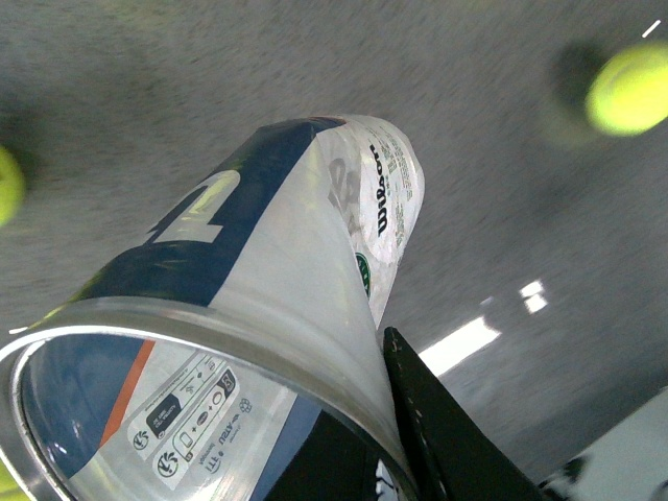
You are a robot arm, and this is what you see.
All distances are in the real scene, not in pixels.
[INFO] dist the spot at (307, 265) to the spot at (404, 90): 30.5 centimetres.
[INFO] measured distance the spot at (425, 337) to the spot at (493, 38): 26.5 centimetres.
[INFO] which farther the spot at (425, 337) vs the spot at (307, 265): The spot at (425, 337).
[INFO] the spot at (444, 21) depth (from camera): 34.9 centimetres.
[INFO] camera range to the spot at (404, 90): 34.5 centimetres.
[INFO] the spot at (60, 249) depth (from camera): 29.9 centimetres.
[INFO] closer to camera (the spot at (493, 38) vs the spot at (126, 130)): The spot at (126, 130).
